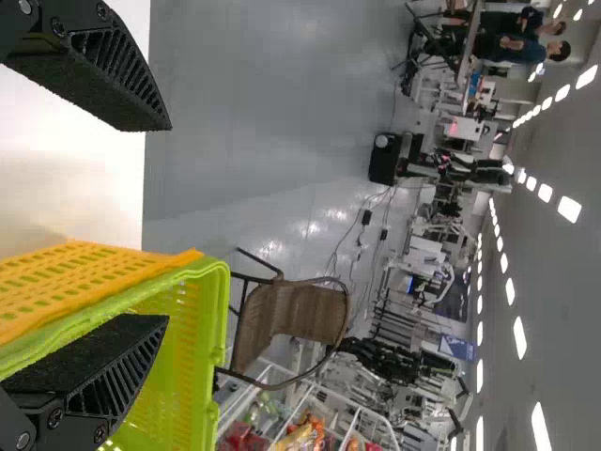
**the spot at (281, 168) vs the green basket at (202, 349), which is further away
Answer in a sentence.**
Of the spot at (281, 168) and the green basket at (202, 349), the one sitting further away is the spot at (281, 168).

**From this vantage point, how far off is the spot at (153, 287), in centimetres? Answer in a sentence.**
The camera is separated from the spot at (153, 287) by 31.6 cm.

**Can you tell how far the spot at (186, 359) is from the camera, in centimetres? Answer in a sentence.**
Relative to the camera, the spot at (186, 359) sits at a depth of 45.1 cm.

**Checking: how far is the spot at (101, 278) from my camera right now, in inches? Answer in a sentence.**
From where the picture was taken, the spot at (101, 278) is about 13.2 in away.

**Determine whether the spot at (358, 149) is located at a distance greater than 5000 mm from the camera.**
no

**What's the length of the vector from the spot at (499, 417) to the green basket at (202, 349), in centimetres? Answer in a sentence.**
As the crow flies, the spot at (499, 417) to the green basket at (202, 349) is 732.9 cm.

